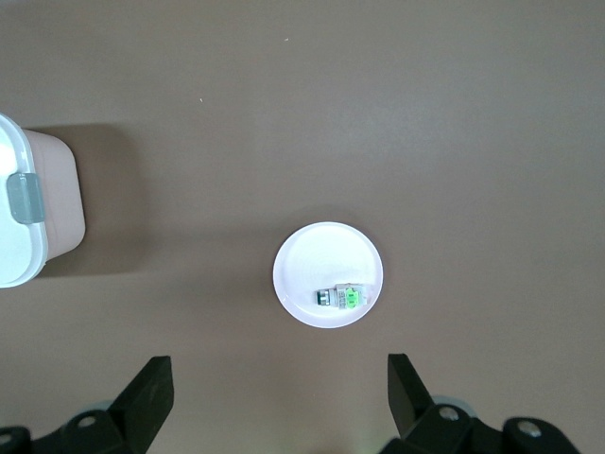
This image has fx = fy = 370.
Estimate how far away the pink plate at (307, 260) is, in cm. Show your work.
Actual size: about 18.5 cm
Opposite edges: (273, 274), (383, 274)
Size in the image = 383 - 273 = 110 px
Depth = focal length * actual size / size in the image = 370 * 18.5 / 110 = 62.2 cm
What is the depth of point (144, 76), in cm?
59.0
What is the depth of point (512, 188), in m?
0.60
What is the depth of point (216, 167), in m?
0.61
